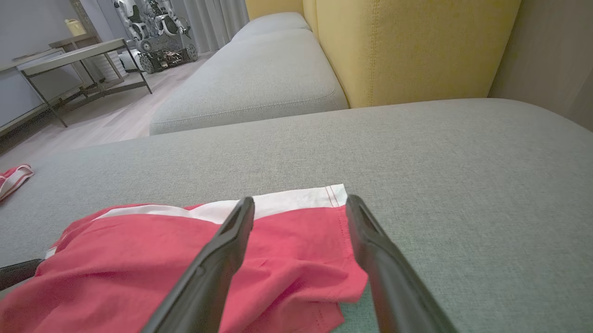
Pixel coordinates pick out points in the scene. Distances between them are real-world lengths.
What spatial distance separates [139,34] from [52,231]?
3.733m

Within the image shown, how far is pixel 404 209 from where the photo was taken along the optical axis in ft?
0.713

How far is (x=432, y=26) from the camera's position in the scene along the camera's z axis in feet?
1.382

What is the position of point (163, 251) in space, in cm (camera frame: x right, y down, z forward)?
(-9.6, 4.8, 16.3)

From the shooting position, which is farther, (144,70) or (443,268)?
(144,70)

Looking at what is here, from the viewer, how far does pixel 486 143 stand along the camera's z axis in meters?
0.279

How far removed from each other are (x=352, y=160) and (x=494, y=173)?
0.490ft

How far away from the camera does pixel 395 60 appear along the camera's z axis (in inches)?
18.48

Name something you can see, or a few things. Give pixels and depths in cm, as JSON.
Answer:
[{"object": "garment", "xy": [185, 250], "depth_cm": 16.6}, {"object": "metal table", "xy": [70, 60], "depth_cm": 156.3}, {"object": "yellow backrest", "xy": [407, 46], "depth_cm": 44.8}]

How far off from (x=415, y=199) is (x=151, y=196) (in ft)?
1.000

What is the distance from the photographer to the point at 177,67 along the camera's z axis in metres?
2.872

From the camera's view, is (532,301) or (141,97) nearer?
(532,301)

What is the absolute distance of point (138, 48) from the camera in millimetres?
2730

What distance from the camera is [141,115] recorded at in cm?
167.8

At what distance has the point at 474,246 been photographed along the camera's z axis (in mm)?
183

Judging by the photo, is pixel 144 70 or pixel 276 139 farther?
pixel 144 70

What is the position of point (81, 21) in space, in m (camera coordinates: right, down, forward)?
(-2.381, -1.813, 2.368)

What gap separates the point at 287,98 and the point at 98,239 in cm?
50.6
